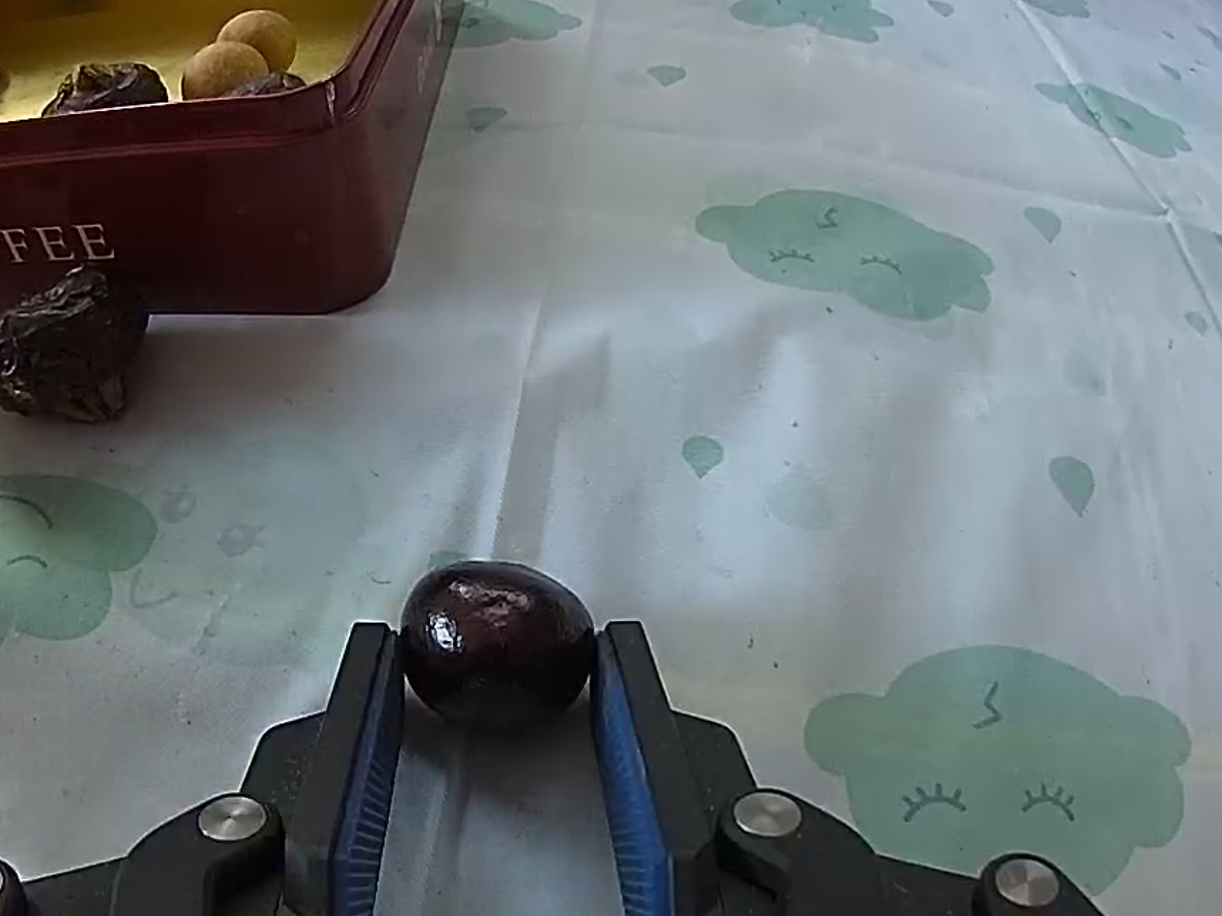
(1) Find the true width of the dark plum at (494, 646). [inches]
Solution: 1.0 inches or so.
